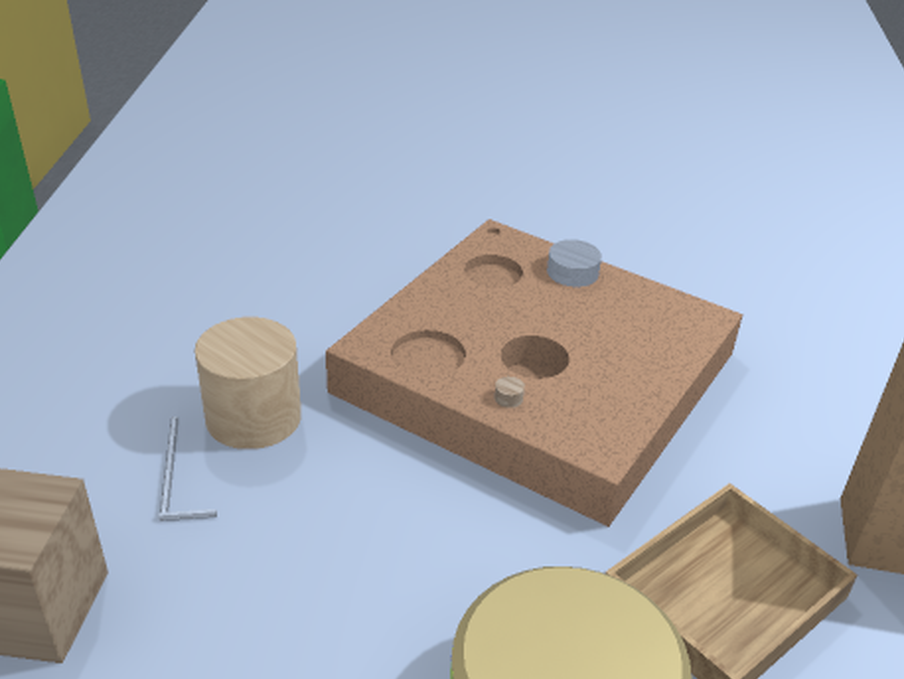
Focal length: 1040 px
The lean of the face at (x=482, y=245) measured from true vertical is 88 deg.
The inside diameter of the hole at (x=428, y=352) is 1.4 inches.
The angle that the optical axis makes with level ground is 38 deg.
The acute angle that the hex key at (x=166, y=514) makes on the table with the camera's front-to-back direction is 9 deg.
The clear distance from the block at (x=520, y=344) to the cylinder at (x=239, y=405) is 0.6 inches.
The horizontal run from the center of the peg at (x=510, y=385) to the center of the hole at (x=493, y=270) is 4.1 inches.
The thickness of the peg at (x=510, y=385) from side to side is 0.5 inches.
